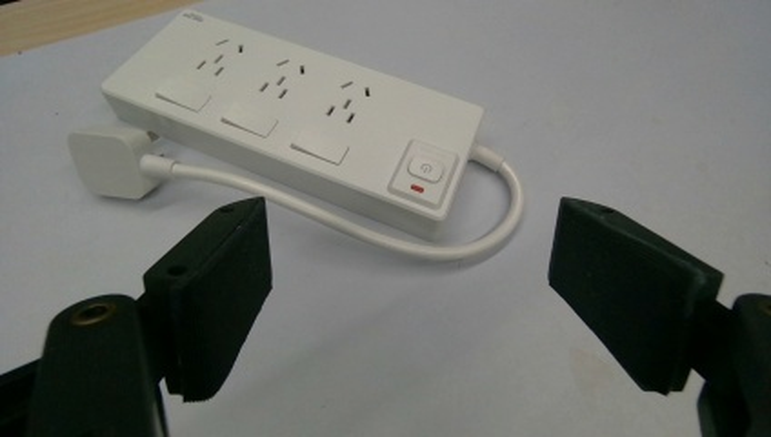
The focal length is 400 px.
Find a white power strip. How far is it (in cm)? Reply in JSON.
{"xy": [346, 132], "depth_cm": 22.4}
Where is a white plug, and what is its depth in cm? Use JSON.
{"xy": [108, 148], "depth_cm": 19.8}
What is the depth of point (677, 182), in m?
0.251
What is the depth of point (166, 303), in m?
0.068
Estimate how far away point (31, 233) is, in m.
0.209
